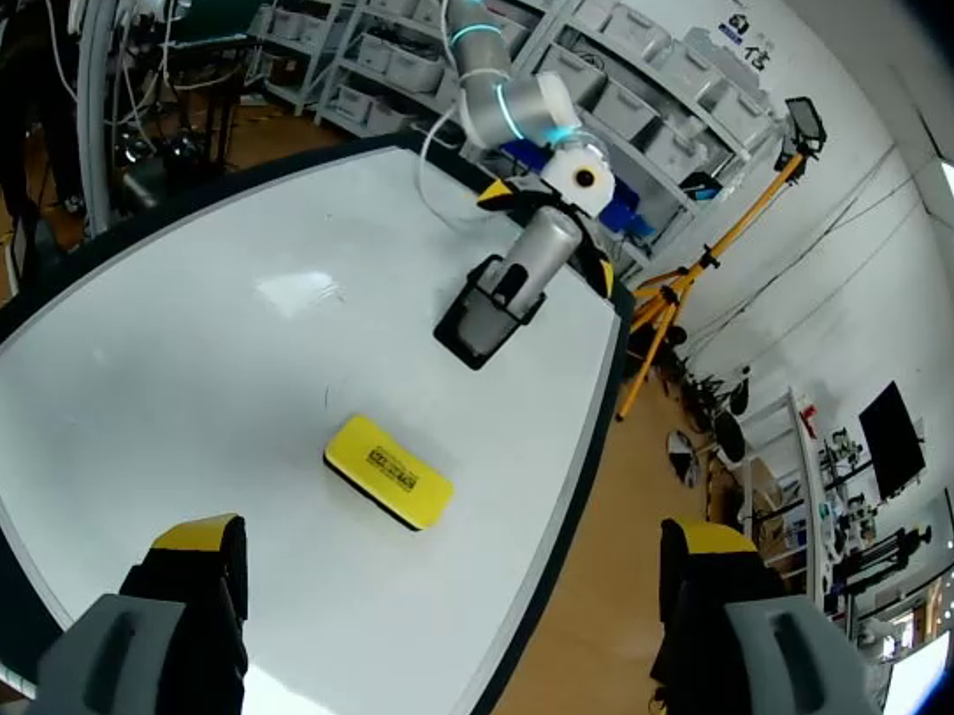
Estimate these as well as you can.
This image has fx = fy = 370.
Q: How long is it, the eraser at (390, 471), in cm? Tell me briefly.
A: Roughly 11.1 cm.
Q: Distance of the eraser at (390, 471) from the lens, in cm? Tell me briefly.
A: Around 29.3 cm.
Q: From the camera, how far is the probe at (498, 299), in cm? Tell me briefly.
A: About 37.5 cm from the camera.
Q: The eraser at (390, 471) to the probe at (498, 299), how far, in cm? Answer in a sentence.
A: My estimate is 20.0 cm.
